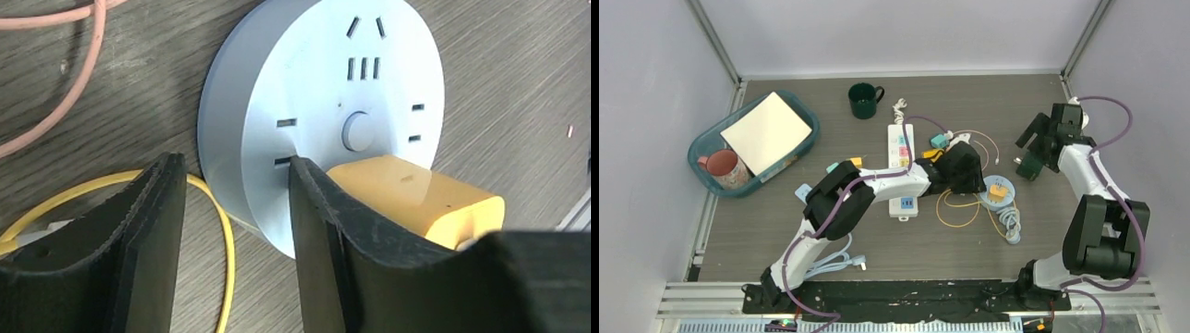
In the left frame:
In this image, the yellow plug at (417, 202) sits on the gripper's right.
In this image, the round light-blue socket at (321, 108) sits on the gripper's right.
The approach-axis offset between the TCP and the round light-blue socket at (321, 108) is 17 mm.
